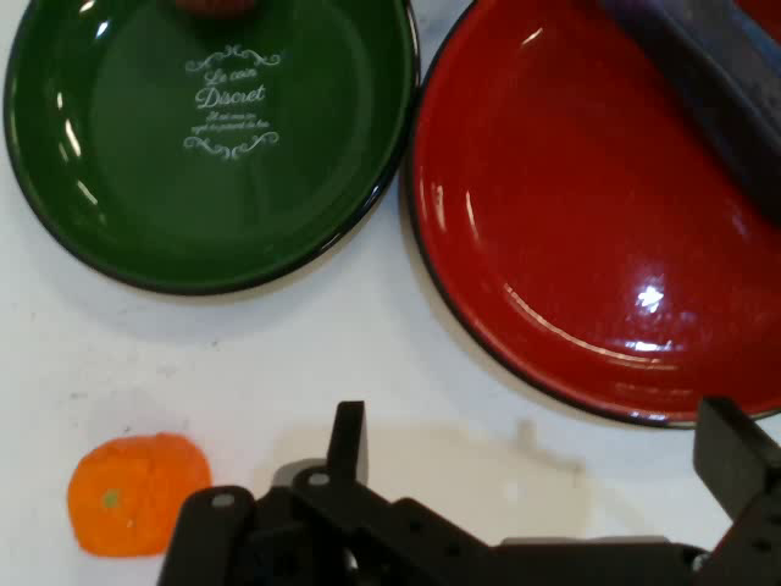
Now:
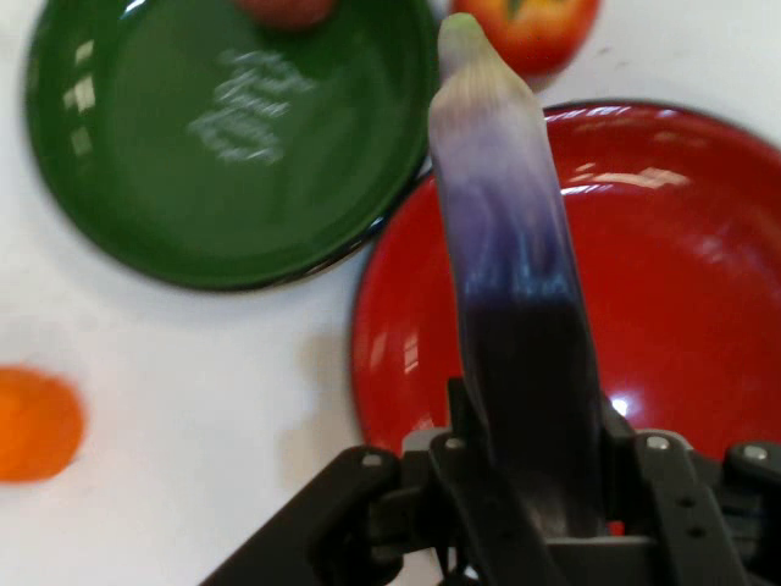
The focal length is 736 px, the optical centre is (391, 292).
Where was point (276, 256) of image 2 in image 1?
[324, 216]
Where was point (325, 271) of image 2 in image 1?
[371, 212]
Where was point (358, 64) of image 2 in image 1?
[316, 18]
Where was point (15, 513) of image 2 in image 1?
hidden
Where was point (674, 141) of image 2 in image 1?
out of view
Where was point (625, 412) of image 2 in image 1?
hidden
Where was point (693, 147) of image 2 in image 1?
out of view
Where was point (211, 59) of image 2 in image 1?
[179, 75]
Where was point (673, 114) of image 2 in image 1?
out of view
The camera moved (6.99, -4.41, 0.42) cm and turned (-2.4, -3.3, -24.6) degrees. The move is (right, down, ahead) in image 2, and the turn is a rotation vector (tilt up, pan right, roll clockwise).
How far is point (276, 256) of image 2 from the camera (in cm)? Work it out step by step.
Match in image 1: (324, 216)
Lens distortion: small
Without the rotation = (324, 216) rotated by (2.4, 3.3, 24.6) degrees = (409, 174)
Parallax in x = 409 - 276 = 133 px
Pixels from centre = 409 - 391 = 18 px
Depth = (focal length * move right - pixels from centre * move ahead) / parallax = (736 * 6.99 - 18 * 0.42) / 133 = (5144.64 - 7.56) / 133 = 5137.08 / 133 = 38.6 cm
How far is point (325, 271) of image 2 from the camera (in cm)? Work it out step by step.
Match in image 1: (371, 212)
Lens distortion: small
Without the rotation = (371, 212) rotated by (2.4, 3.3, 24.6) degrees = (454, 189)
Parallax in x = 454 - 325 = 129 px
Pixels from centre = 454 - 391 = 63 px
Depth = (focal length * move right - pixels from centre * move ahead) / parallax = (736 * 6.99 - 63 * 0.42) / 129 = (5144.64 - 26.46) / 129 = 5118.18 / 129 = 39.7 cm
